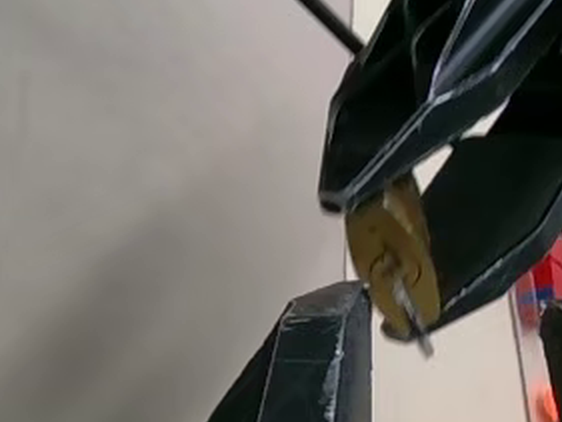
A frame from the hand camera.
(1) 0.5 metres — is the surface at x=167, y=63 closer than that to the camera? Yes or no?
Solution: yes
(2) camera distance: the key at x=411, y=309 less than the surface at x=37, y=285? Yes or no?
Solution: yes
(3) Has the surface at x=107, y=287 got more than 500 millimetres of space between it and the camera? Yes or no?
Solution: no
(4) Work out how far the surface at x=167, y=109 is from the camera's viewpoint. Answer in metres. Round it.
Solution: 0.28 metres
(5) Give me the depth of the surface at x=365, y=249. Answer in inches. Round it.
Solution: 4 inches
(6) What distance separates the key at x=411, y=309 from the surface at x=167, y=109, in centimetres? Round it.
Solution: 19 centimetres
